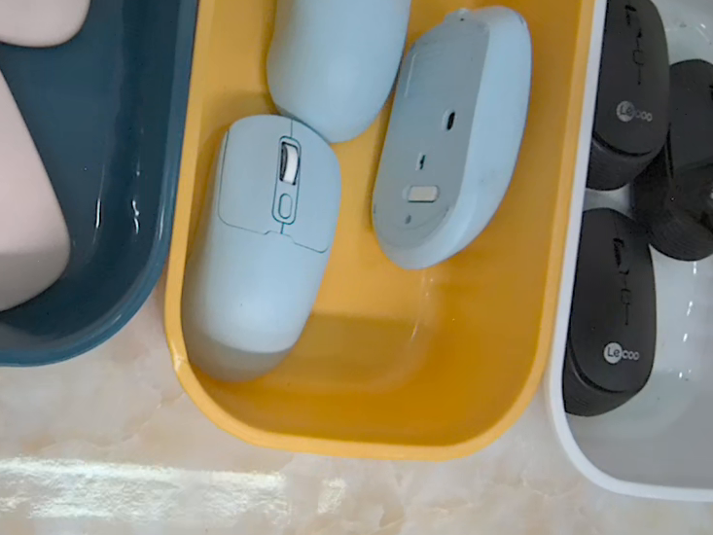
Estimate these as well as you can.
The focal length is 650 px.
Depth of the point at x=333, y=1 from the viewer? Round it. 0.28 m
Compute the depth of the point at x=613, y=481 in camera coordinates. Round it. 0.32 m
What is the depth value of the yellow bin at x=514, y=336? Round it. 0.31 m
How far is the point at x=157, y=486 from me, looking through this camera? Round it. 0.28 m
The point at x=417, y=437 from the yellow bin at x=514, y=336, distance? Round it. 0.06 m
What is the distance between the camera and the point at x=417, y=437? Round it. 0.28 m
